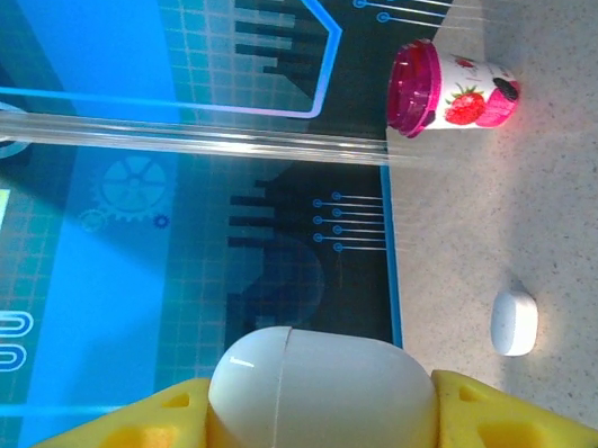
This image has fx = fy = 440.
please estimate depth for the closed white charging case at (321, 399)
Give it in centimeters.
7.2 centimeters
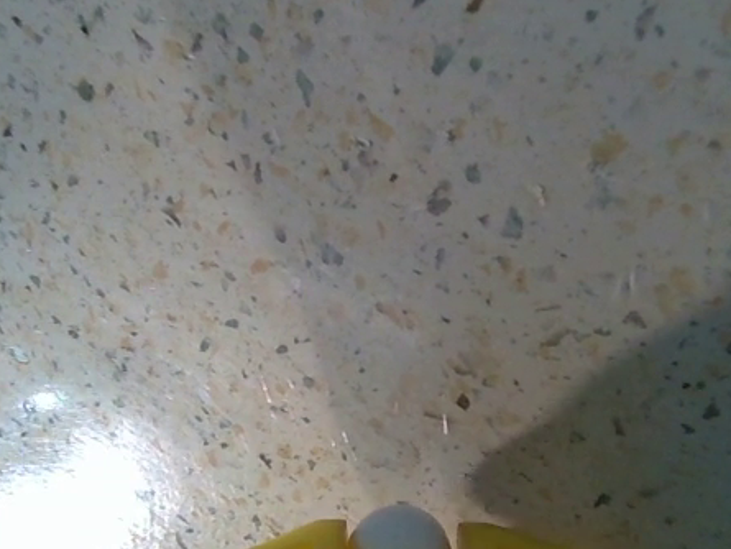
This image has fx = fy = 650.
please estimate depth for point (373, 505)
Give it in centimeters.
10.0 centimeters
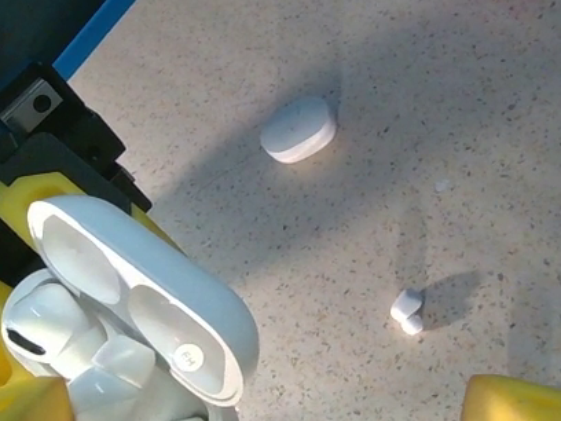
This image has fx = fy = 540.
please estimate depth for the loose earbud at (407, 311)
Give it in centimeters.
33.1 centimeters
